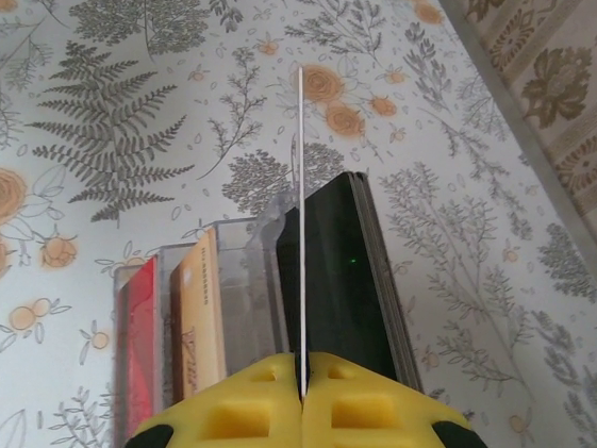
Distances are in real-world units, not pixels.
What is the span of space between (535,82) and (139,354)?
1.252 ft

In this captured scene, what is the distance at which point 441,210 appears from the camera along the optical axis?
11.60 inches

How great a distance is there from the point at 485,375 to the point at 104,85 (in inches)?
12.45

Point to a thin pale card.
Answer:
[300,208]

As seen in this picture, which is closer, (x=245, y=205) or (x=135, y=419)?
(x=135, y=419)

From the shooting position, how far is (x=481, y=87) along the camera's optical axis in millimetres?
362

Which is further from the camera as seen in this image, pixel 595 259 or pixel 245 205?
pixel 595 259

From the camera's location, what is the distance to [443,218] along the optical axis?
0.291 metres

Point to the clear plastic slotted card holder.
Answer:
(242,282)

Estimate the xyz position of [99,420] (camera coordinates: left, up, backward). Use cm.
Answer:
(9.7, -9.6, -20.1)

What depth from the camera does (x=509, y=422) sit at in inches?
9.24

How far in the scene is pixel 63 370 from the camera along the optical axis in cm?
20.8

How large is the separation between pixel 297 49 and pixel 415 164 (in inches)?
5.48

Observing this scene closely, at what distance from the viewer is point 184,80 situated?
0.309 m

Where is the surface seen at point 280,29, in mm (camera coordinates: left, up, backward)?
(16, 167, -353)

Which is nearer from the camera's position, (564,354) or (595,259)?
(564,354)

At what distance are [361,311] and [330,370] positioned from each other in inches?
2.37

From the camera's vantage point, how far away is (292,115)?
311 millimetres

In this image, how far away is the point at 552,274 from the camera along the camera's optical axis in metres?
0.286
